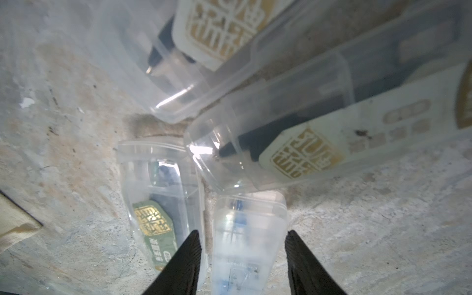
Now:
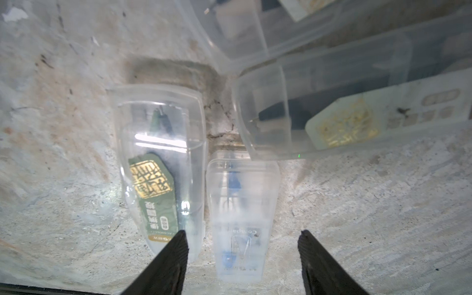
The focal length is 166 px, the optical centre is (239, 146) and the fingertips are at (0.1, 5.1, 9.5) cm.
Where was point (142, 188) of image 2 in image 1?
[146, 227]
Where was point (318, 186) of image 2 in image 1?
[311, 210]
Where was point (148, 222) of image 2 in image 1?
[153, 255]
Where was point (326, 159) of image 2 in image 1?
[311, 182]
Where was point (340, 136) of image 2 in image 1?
[300, 165]
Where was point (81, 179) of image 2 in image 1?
[97, 217]
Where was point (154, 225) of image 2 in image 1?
[158, 258]
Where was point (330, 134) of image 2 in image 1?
[287, 165]
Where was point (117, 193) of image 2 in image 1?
[126, 227]
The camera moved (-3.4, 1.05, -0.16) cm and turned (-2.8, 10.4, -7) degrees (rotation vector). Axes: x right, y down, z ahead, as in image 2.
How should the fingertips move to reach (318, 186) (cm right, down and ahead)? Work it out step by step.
Same point in image 1: (311, 210)
Lens distortion: small
Without the rotation = (311, 210) rotated by (2.8, -10.4, 7) degrees = (270, 204)
Disparity in x = 270 - 318 = -48 px
Pixels from centre = 270 - 239 = 31 px
Depth = (focal length * move right - pixels from centre * move ahead) / disparity = (166 * (-3.4) - 31 * (-0.16)) / (-48) = (-564.4 - (-4.96)) / (-48) = -559.44 / (-48) = 11.7 cm
Right of the camera = (x - centre x) * depth / focal length = (318 - 239) * 11.7 / 166 = 5.6 cm
Down from the camera = (y - centre y) * depth / focal length = (186 - 146) * 11.7 / 166 = 2.8 cm
From the fingertips = (right, down, depth) - fingertips = (5.6, 2.8, 11.7) - (0.1, 5.1, 9.5) = (5.5, -2.3, 2.2) cm
Is that point where the fingertips would close? no
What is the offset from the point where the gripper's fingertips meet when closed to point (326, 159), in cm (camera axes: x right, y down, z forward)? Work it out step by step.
Same point in image 1: (311, 182)
Lens distortion: small
Without the rotation = (311, 182) rotated by (2.8, -10.4, 7) degrees = (273, 178)
Disparity in x = 273 - 326 = -53 px
Pixels from centre = 273 - 239 = 34 px
Depth = (focal length * move right - pixels from centre * move ahead) / disparity = (166 * (-3.4) - 34 * (-0.16)) / (-53) = (-564.4 - (-5.44)) / (-53) = -558.96 / (-53) = 10.5 cm
Right of the camera = (x - centre x) * depth / focal length = (326 - 239) * 10.5 / 166 = 5.5 cm
Down from the camera = (y - centre y) * depth / focal length = (159 - 146) * 10.5 / 166 = 0.8 cm
From the fingertips = (right, down, depth) - fingertips = (5.5, 0.8, 10.5) - (0.1, 5.1, 9.5) = (5.4, -4.3, 1.0) cm
Is that point where the fingertips would close? no
